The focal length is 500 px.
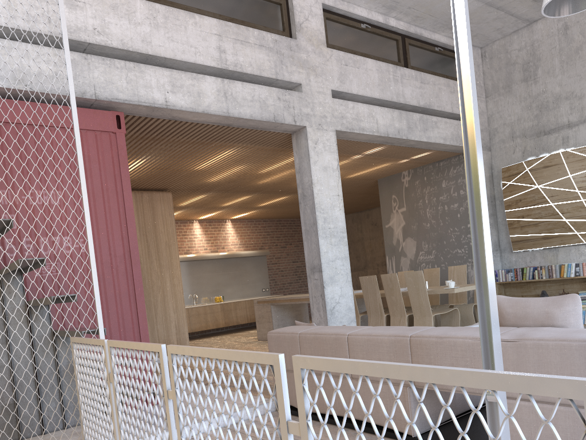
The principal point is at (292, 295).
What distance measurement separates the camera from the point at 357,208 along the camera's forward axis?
15.6 metres

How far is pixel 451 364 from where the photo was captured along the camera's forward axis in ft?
10.5

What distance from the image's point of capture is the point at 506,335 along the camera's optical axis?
297 centimetres

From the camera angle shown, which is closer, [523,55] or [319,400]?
[319,400]

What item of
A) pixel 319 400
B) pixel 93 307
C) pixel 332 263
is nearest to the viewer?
pixel 319 400

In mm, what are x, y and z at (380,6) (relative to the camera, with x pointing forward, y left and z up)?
(7431, -1301, 4276)

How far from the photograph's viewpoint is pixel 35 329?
15.0ft

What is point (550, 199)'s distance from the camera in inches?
326

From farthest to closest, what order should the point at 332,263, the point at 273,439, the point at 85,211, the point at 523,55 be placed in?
the point at 523,55, the point at 332,263, the point at 85,211, the point at 273,439

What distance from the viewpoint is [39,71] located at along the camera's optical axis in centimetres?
469

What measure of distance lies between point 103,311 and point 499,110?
7806 millimetres

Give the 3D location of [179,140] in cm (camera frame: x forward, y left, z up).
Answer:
(667, 150, 206)

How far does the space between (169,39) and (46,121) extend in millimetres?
1681

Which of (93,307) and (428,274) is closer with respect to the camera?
(93,307)

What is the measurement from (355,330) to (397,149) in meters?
5.39

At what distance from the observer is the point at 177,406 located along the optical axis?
2.36 meters

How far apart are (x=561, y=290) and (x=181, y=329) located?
6.86 m

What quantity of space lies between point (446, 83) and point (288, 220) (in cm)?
833

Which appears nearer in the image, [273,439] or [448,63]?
[273,439]

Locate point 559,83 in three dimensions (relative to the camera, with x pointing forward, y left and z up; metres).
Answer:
(8.27, -4.39, 3.50)

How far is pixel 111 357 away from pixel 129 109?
336 centimetres

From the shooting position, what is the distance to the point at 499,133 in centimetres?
918

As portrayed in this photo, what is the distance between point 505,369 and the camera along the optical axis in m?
2.92
